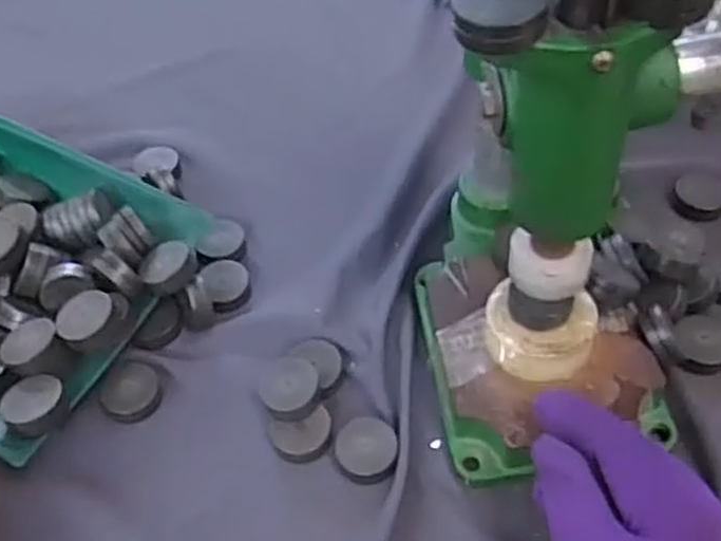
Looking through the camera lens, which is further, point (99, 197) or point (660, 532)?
point (99, 197)

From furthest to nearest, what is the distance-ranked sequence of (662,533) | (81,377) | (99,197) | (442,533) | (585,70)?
(99,197) > (81,377) > (442,533) > (662,533) > (585,70)

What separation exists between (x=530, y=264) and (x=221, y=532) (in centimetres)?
20.5

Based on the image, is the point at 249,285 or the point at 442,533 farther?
the point at 249,285

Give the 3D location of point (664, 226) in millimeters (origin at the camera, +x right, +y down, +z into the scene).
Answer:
(189, -27, 497)

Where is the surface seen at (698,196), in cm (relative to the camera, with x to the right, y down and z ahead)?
(22.2, -4.9, 52.5)

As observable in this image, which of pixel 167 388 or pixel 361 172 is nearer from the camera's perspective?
pixel 167 388

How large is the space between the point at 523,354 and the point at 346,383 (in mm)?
106

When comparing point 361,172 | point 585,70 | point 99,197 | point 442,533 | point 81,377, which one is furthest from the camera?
point 361,172

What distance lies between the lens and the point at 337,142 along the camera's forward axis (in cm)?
58.8

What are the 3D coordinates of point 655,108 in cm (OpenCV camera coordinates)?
(11.9, -6.5, 32.2)

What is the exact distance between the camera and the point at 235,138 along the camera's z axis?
1.989ft

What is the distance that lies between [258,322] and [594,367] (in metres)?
0.200

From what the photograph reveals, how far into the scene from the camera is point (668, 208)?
511mm

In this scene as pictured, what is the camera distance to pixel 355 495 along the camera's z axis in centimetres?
40.3

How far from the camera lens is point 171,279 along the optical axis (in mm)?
460

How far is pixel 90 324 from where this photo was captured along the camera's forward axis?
43.7 cm

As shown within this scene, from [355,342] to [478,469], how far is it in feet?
0.347

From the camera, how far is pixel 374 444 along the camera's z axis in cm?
42.0

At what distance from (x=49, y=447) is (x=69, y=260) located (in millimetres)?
114

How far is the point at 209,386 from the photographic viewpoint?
45.9 centimetres

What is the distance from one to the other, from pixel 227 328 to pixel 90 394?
0.296 feet

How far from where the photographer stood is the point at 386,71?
633mm
